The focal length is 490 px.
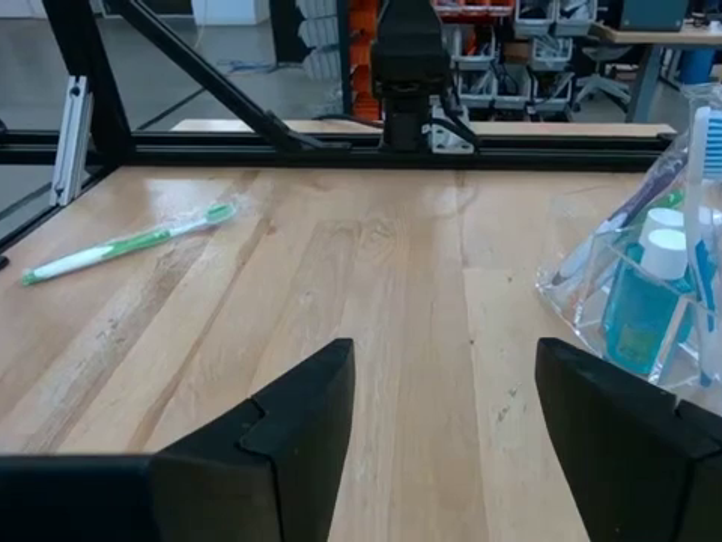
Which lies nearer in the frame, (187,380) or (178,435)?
(178,435)

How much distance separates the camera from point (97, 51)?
56.9cm

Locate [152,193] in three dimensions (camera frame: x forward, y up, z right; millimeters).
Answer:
(564, 87, -233)

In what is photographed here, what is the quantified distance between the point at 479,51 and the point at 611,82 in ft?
6.057

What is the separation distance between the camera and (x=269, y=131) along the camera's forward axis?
58.8 cm

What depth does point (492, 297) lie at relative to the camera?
373mm

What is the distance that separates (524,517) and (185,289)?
301mm

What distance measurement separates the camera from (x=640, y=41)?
1.760 metres

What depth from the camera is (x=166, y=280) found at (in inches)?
16.43

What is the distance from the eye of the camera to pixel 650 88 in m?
2.221

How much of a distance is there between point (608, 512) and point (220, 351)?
0.301 metres

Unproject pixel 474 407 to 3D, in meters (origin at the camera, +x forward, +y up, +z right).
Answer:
(0.288, -0.082, 0.069)

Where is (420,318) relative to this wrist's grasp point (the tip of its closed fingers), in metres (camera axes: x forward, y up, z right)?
(0.250, -0.016, 0.026)

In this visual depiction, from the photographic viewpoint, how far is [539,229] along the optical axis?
17.88 inches

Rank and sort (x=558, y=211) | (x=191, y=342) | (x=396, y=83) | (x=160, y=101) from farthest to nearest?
(x=160, y=101), (x=396, y=83), (x=558, y=211), (x=191, y=342)

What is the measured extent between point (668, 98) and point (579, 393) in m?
4.117

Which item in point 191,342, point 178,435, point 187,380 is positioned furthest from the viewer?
point 191,342

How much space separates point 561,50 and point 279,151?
1770 mm

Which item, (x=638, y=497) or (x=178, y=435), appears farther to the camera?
(x=178, y=435)

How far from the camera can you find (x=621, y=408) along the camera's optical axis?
6.9 cm

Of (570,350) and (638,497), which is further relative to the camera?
(570,350)

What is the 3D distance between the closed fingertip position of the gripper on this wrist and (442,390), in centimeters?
20.2

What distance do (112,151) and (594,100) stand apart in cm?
356.0

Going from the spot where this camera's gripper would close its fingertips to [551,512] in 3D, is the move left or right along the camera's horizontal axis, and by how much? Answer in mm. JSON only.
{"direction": "right", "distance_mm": 75}

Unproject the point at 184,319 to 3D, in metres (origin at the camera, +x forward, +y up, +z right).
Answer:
(0.372, -0.037, -0.131)

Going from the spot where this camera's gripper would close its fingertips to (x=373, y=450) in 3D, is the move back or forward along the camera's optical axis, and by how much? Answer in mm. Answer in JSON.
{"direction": "forward", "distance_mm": 160}

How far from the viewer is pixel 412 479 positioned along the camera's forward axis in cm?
25.3
